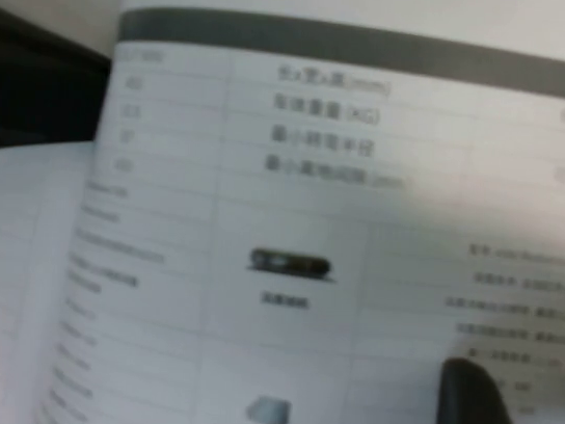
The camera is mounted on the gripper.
pixel column 547, row 96 depth - 0.13 metres.
distance from camera to pixel column 80, row 379 - 0.15 metres.
pixel column 222, row 289 z-depth - 0.14 metres.
point-to-point distance pixel column 454, row 208–pixel column 80, row 379 - 0.09 metres.
